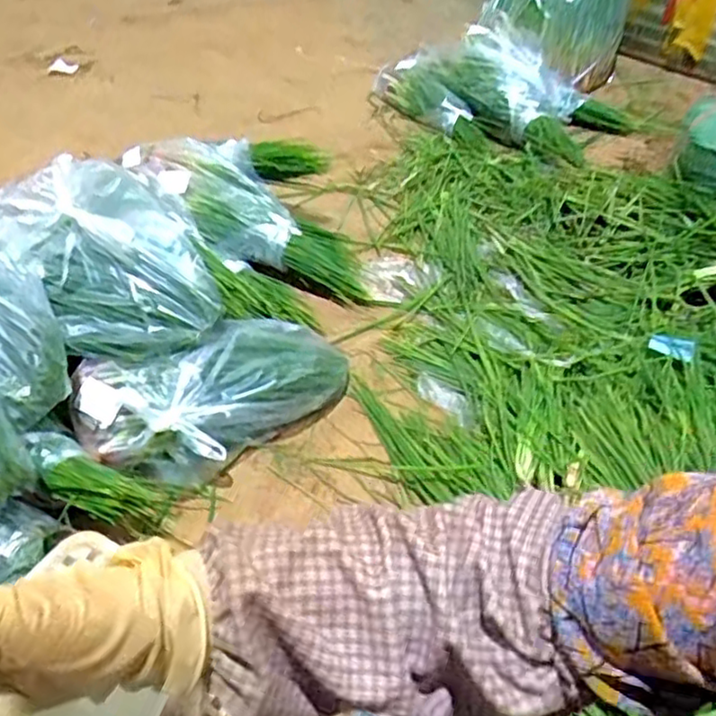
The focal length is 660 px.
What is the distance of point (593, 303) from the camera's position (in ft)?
4.206

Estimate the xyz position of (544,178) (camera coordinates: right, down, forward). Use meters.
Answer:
(0.424, -0.407, 1.503)

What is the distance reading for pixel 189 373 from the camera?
40.39 inches

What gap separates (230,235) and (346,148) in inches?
25.34

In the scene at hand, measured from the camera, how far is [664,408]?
1057 mm

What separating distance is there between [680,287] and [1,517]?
1.164 metres

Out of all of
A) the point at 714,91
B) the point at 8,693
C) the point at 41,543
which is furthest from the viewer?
the point at 714,91

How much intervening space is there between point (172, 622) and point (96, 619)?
32 mm

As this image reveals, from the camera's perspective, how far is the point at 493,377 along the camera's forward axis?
1150mm

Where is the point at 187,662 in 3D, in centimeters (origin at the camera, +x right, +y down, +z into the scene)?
(-7.2, 12.8, 27.8)

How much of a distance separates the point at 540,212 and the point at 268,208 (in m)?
0.579

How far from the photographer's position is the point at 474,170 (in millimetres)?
1614

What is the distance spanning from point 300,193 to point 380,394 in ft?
1.772

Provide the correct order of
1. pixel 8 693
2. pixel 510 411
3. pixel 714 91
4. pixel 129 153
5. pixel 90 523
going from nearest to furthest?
pixel 8 693, pixel 90 523, pixel 510 411, pixel 129 153, pixel 714 91

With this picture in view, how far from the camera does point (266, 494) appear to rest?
103.0cm

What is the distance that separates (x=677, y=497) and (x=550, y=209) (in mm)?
1221

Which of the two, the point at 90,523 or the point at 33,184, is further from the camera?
the point at 33,184

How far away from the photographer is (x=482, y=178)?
1.592m

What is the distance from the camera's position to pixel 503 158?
1.625 meters

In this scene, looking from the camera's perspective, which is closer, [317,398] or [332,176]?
[317,398]

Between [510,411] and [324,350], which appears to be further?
[324,350]

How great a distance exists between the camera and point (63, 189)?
1058 mm

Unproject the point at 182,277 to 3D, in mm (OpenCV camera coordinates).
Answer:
(-288, -132, 1085)
